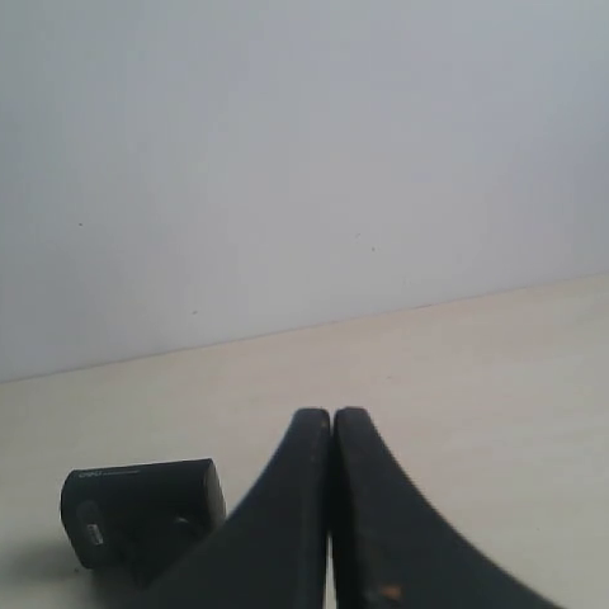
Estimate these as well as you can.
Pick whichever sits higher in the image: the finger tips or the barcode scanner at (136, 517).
the finger tips
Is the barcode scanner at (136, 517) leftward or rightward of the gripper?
left
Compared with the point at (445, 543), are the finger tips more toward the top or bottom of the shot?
top
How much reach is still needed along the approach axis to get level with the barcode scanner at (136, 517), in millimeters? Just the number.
215
